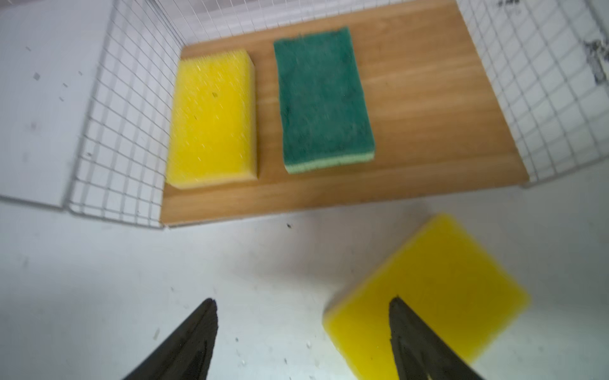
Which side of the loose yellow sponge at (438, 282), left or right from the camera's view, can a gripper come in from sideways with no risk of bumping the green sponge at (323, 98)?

Right

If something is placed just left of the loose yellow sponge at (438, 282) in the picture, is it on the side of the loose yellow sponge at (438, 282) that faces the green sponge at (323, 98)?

Yes

